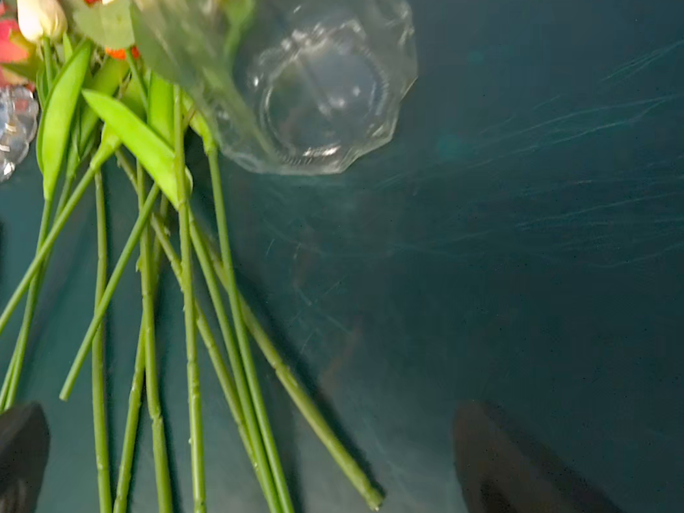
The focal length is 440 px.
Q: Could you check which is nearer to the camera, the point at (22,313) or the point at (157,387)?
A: The point at (157,387).
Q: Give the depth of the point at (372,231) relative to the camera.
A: 225 millimeters.
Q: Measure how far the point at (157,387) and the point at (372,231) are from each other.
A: 139 millimeters.
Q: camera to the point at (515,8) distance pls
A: 233 millimeters.
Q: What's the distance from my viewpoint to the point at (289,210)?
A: 240 millimeters.
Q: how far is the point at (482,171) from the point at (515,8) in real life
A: 85 millimeters.
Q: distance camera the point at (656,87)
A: 209 millimeters.
